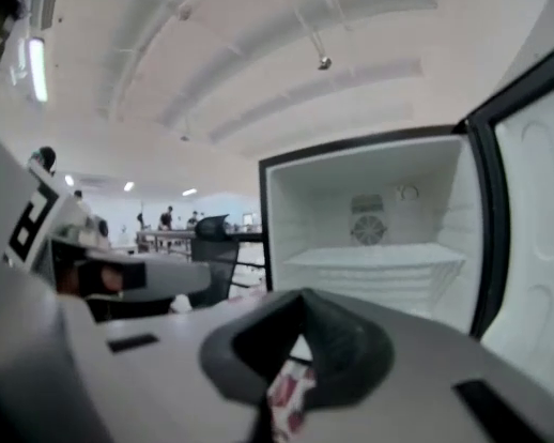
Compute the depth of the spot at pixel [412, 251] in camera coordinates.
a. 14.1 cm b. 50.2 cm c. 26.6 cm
c
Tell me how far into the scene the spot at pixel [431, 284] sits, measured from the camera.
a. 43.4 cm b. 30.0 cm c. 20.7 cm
b
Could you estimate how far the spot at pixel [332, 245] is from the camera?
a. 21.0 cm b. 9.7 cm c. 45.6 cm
c
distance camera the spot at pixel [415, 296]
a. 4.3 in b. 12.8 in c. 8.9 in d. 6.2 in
b
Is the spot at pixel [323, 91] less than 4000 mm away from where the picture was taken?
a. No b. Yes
b
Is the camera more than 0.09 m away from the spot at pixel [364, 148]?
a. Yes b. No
a
